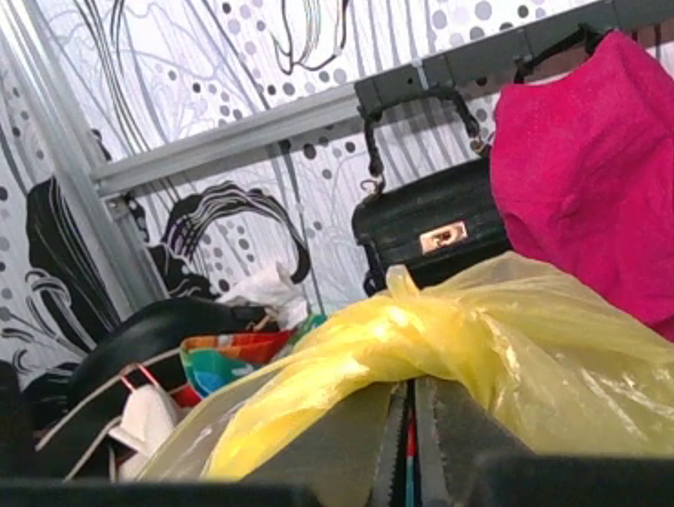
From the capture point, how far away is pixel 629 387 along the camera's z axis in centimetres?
13.7

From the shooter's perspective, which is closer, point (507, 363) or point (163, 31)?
point (507, 363)

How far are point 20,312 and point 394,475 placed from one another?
778 millimetres

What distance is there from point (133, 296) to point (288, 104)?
0.333m

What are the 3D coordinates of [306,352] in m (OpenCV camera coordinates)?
(-0.005, 0.018, 0.133)

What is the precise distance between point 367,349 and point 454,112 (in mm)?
540

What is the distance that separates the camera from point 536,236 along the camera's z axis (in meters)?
0.470

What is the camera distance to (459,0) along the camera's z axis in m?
0.601

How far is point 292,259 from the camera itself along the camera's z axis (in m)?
0.791

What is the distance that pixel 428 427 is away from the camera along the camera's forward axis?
0.306 ft

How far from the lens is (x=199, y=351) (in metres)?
0.686

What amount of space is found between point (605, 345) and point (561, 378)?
15 millimetres

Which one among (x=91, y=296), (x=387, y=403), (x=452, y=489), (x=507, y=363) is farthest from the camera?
(x=91, y=296)

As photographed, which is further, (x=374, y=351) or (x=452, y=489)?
(x=374, y=351)

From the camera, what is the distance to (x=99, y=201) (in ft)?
2.787

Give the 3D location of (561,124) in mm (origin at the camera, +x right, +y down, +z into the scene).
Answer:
(150, -86, 462)

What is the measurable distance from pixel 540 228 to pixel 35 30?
2.020 feet

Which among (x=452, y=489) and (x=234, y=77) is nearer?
(x=452, y=489)

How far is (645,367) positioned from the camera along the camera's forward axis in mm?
141

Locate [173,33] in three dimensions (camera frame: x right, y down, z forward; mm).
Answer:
(-164, -222, 738)

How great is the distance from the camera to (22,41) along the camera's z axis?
31.68 inches

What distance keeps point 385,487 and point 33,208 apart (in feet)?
2.671

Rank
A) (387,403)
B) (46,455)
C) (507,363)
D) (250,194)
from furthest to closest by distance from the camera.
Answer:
(250,194), (46,455), (507,363), (387,403)
